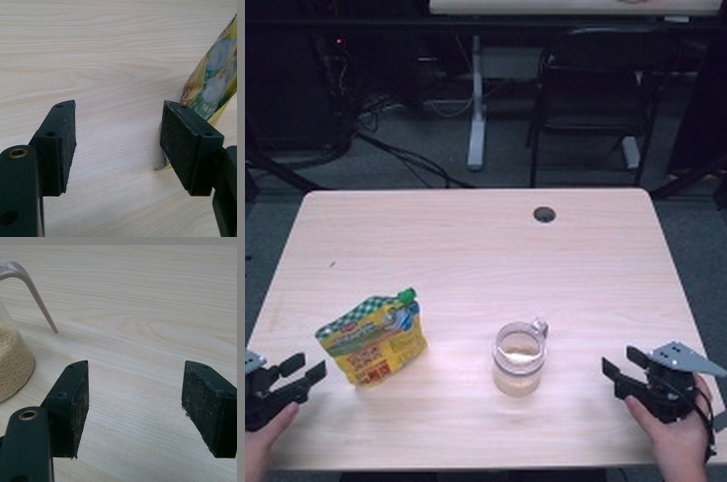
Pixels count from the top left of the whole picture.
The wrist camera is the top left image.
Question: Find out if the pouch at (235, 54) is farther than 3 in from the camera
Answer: Yes.

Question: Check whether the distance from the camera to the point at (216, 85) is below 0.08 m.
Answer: No.

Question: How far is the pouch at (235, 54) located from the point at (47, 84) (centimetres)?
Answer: Around 16.0 cm.

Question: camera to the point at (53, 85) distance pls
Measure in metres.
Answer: Approximately 0.204 m.

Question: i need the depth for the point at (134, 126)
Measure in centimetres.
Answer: Maybe 19.8 cm.

